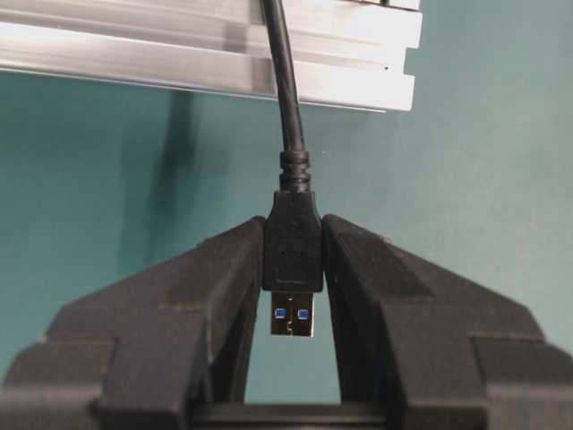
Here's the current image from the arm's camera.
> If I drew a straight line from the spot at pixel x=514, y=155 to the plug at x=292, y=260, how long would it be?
12.0 cm
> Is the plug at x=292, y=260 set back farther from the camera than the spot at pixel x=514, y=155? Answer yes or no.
no
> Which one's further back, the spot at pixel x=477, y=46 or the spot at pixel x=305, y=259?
the spot at pixel x=477, y=46
